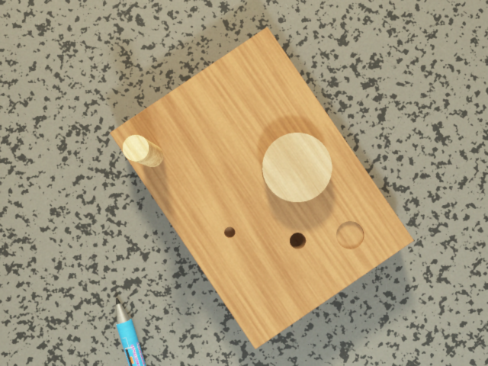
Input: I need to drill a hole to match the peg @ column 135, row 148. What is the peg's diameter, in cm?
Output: 2
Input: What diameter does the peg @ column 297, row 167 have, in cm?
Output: 5
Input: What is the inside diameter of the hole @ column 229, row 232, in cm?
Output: 1
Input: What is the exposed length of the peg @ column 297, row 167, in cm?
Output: 2
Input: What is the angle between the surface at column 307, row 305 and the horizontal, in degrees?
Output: 0
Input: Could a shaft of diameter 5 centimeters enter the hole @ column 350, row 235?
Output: nope
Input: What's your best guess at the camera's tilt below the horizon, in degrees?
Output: 88
